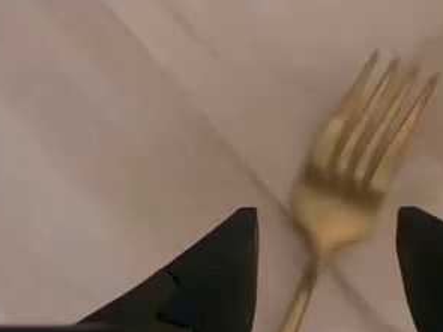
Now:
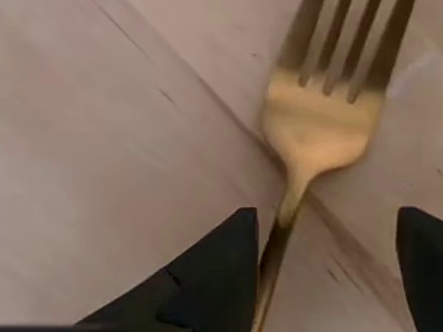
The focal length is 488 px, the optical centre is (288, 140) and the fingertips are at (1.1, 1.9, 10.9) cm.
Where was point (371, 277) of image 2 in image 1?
[378, 330]
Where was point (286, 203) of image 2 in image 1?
[308, 266]
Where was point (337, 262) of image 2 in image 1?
[349, 316]
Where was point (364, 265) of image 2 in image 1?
[369, 319]
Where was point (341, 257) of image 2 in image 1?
[353, 312]
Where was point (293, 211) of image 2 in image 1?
[314, 272]
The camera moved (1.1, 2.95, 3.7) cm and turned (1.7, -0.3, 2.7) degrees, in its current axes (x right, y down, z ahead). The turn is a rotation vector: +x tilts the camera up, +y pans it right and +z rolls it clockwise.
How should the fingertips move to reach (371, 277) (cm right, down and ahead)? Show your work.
Same point in image 1: (378, 330)
Lens distortion: small
Corrected for the turn = (378, 330) rotated by (-1.7, 0.3, -2.7) degrees = (391, 342)
Shift in y = 342 − 277 = 65 px
Pixels from centre = 342 − 140 = 202 px
Depth = (focal length × move down − pixels from centre × move ahead) / shift = (488 × 2.95 − 202 × 3.7) / 65 = (1439.6 − 747.4) / 65 = 692.2 / 65 = 10.6 cm
Right of the camera = (x − centre x) × depth / focal length = (371 − 288) × 10.6 / 488 = 1.8 cm
Down from the camera = (y − centre y) × depth / focal length = (277 − 140) × 10.6 / 488 = 3.0 cm
From the fingertips = (right, down, depth) − fingertips = (1.8, 3.0, 10.6) − (1.1, 1.9, 10.9) = (0.7, 1.1, -0.3) cm
Between the fingers? maybe
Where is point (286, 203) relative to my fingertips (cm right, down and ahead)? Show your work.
Same point in image 1: (308, 266)
Lens distortion: small
Corrected for the turn = (308, 266) rotated by (-1.7, 0.3, -2.7) degrees = (317, 280)
Shift in y = 280 − 203 = 77 px
Pixels from centre = 280 − 140 = 140 px
Depth = (focal length × move down − pixels from centre × move ahead) / shift = (488 × 2.95 − 140 × 3.7) / 77 = (1439.6 − 518) / 77 = 921.6 / 77 = 12.0 cm
Right of the camera = (x − centre x) × depth / focal length = (286 − 288) × 12.0 / 488 = 0.0 cm
Down from the camera = (y − centre y) × depth / focal length = (203 − 140) × 12.0 / 488 = 1.5 cm
From the fingertips = (right, down, depth) − fingertips = (0.0, 1.5, 12.0) − (1.1, 1.9, 10.9) = (-1.1, -0.4, 1.1) cm
Between the fingers? maybe
